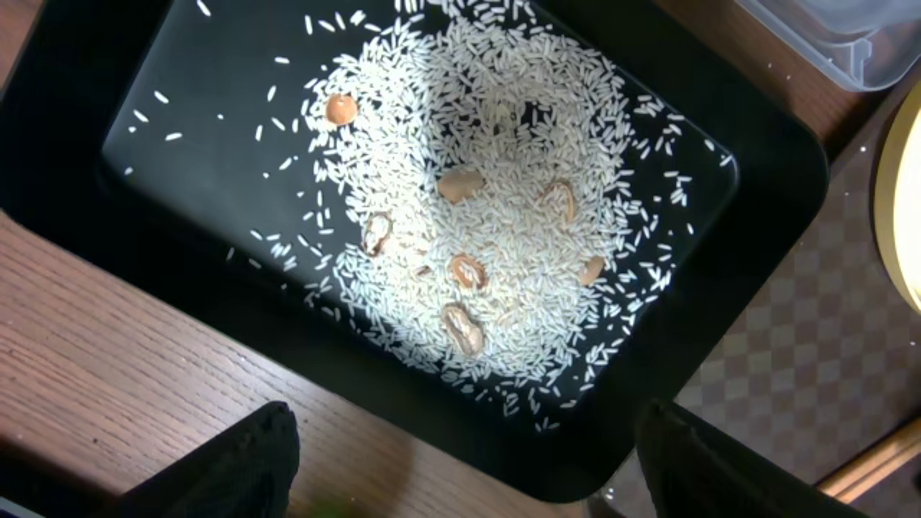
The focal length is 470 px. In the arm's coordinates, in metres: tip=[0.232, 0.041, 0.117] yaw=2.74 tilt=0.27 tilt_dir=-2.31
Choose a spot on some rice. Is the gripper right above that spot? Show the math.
Rice: pixel (418, 320)
Spot straight below the gripper: (438, 279)
Gap right in the picture: about -0.010 m
Gap up in the picture: about -0.020 m
Picture right, in the arm's axes = (cos(yaw), sin(yaw)) = (cos(2.74), sin(2.74)) = (-0.920, 0.391)
Picture up, in the arm's axes = (-sin(yaw), cos(yaw)) = (-0.391, -0.920)
Move = gap right * picture right + gap up * picture up = -0.010 * (-0.920, 0.391) + (-0.020) * (-0.391, -0.920) = (0.017, 0.014) m
New position = tip + move = (0.232, 0.041) + (0.017, 0.014) = (0.249, 0.055) m
Distance to move = sqrt(0.017^2 + 0.014^2) = 0.022 m
Lined up (within 0.02 m)? 0.022 >= 0.02, so no
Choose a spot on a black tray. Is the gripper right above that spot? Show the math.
Black tray: pixel (691, 359)
Spot straight below the gripper: (438, 279)
Gap right in the picture: about 0.108 m
Gap up in the picture: about -0.029 m
Picture right, in the arm's axes = (cos(yaw), sin(yaw)) = (cos(2.74), sin(2.74)) = (-0.920, 0.391)
Picture up, in the arm's axes = (-sin(yaw), cos(yaw)) = (-0.391, -0.920)
Move = gap right * picture right + gap up * picture up = 0.108 * (-0.920, 0.391) + (-0.029) * (-0.391, -0.920) = (-0.088, 0.069) m
New position = tip + move = (0.232, 0.041) + (-0.088, 0.069) = (0.144, 0.110) m
Distance to move = sqrt((-0.088)^2 + 0.069^2) = 0.112 m
Lined up (within 0.02 m)? 0.112 >= 0.02, so no
